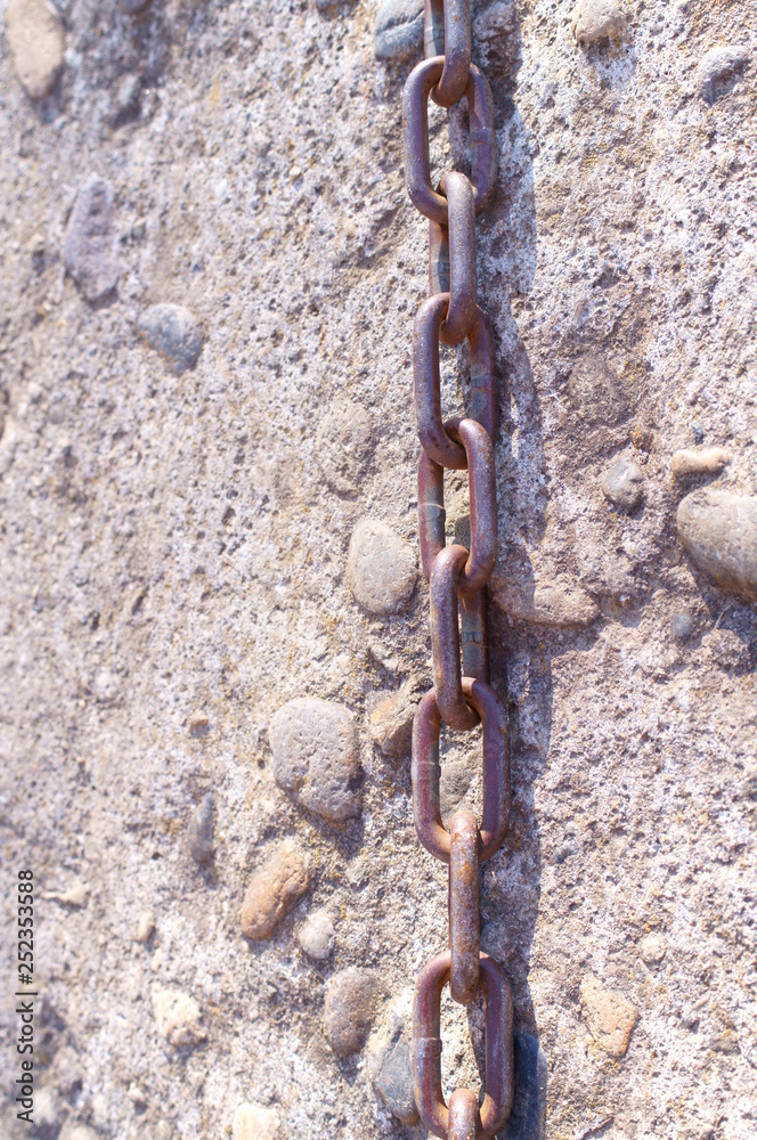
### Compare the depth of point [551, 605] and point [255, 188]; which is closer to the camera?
point [551, 605]

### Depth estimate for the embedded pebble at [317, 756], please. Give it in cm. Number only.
26.8

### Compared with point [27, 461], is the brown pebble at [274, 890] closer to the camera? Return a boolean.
True

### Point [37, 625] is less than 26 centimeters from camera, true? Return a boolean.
False

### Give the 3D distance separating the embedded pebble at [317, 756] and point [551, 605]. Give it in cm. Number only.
6.7

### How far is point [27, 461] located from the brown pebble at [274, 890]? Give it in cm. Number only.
16.2

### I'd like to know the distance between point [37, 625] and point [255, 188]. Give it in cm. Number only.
14.3

